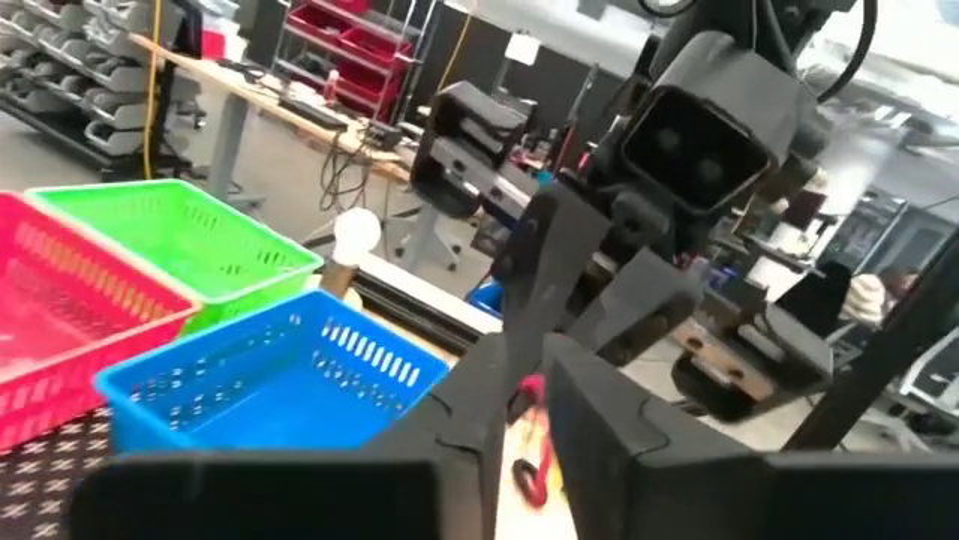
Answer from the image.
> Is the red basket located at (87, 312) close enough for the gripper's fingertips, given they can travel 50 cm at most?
Yes
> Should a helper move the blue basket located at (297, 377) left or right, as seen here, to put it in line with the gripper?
right
